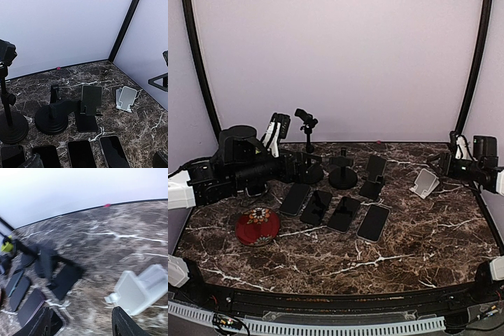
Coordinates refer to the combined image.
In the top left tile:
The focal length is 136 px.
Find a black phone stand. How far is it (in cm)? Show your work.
Pixel: (89, 104)
Endpoints: (88, 132), (89, 85)
Apparent size = sqrt((89 - 88)^2 + (132 - 85)^2) = 47 px
Actual size ≈ 15.4 cm
Distance from the camera = focal length * actual size / apparent size = 136 * 15.4 / 47 = 44.6 cm
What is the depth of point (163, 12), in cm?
57.6
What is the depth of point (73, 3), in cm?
47.5
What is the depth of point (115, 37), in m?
0.81
